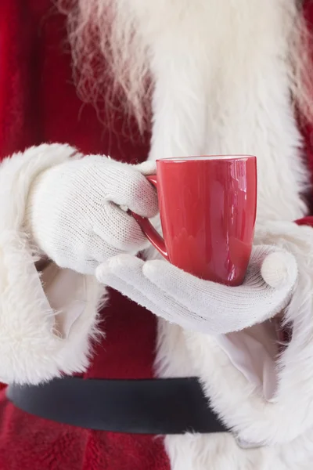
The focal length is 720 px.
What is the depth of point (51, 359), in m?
0.758
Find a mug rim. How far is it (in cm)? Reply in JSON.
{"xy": [206, 157], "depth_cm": 63.0}
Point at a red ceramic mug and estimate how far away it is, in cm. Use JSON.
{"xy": [206, 215], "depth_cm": 60.8}
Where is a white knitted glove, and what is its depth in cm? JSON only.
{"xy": [204, 294], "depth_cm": 62.0}
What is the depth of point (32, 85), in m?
0.912
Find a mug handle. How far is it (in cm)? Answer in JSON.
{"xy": [150, 227], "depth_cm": 68.9}
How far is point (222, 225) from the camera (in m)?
0.614
